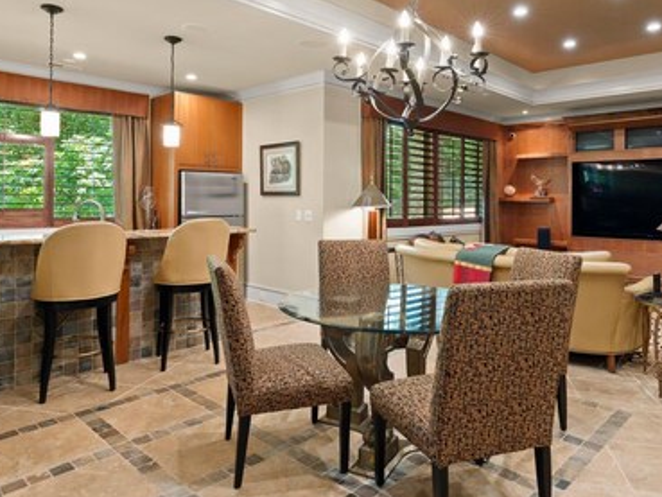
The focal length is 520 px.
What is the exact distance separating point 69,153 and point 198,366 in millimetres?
3126

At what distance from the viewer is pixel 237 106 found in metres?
6.27

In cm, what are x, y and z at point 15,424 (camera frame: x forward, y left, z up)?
(304, 174, -96)

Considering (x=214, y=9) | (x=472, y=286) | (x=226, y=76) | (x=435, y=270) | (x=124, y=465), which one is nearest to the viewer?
(x=472, y=286)

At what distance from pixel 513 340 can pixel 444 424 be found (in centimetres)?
38

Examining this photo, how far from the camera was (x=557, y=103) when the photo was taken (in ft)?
22.5

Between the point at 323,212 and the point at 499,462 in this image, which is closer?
the point at 499,462

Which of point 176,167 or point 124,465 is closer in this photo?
point 124,465

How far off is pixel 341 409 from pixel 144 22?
321cm

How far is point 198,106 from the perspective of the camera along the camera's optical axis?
588 centimetres

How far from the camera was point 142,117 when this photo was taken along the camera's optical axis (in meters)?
6.03

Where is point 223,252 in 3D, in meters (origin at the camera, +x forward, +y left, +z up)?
(4.15, 0.84, -0.01)

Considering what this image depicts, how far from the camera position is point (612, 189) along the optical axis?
278 inches

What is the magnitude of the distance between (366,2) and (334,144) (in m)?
1.73

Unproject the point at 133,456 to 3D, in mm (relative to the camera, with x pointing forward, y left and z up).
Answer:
(2696, 963, -1006)

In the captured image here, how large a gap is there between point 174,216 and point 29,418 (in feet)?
9.91

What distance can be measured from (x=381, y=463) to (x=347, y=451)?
179 mm

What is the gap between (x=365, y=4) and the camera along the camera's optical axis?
163 inches

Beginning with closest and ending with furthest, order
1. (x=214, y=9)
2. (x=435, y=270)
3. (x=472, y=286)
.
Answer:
1. (x=472, y=286)
2. (x=214, y=9)
3. (x=435, y=270)

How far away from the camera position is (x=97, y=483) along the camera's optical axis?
2465 millimetres

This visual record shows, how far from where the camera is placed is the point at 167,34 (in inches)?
164

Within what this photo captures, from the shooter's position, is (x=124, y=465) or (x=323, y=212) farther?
(x=323, y=212)

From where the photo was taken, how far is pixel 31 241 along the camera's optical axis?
3.32 m
